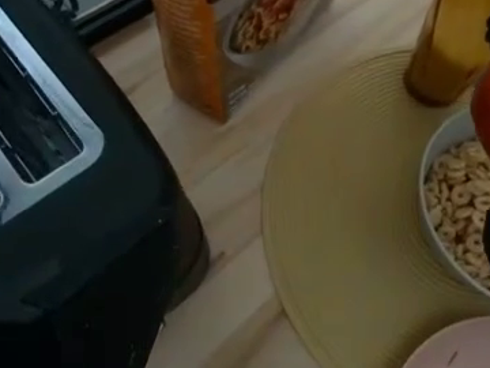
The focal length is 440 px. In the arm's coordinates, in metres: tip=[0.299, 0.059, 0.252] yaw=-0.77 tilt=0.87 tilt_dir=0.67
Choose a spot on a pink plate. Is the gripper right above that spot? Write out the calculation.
Pink plate: pixel (474, 360)
Where the gripper would land: (266, 344)
Error right in the picture ≈ 0.161 m
Error up in the picture ≈ -0.011 m
Picture right, in the arm's axes = (cos(yaw), sin(yaw)) = (cos(-0.77), sin(-0.77)) = (0.718, -0.696)
Picture up, in the arm's axes = (-sin(yaw), cos(yaw)) = (0.696, 0.718)
Move = error right * picture right + error up * picture up = 0.161 * (0.718, -0.696) + (-0.011) * (0.696, 0.718) = (0.108, -0.120) m
New position = tip + move = (0.299, 0.059) + (0.108, -0.120) = (0.407, -0.061) m
Distance to move = sqrt(0.108^2 + (-0.120)^2) = 0.161 m
Lined up (within 0.02 m)? 0.161 >= 0.02, so no
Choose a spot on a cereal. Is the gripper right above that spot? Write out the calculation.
Cereal: pixel (466, 186)
Where the gripper would land: (266, 344)
Error right in the picture ≈ 0.153 m
Error up in the picture ≈ 0.115 m
Picture right, in the arm's axes = (cos(yaw), sin(yaw)) = (cos(-0.77), sin(-0.77)) = (0.718, -0.696)
Picture up, in the arm's axes = (-sin(yaw), cos(yaw)) = (0.696, 0.718)
Move = error right * picture right + error up * picture up = 0.153 * (0.718, -0.696) + 0.115 * (0.696, 0.718) = (0.190, -0.024) m
New position = tip + move = (0.299, 0.059) + (0.190, -0.024) = (0.489, 0.035) m
Distance to move = sqrt(0.190^2 + (-0.024)^2) = 0.192 m
Lined up (within 0.02 m)? 0.192 >= 0.02, so no
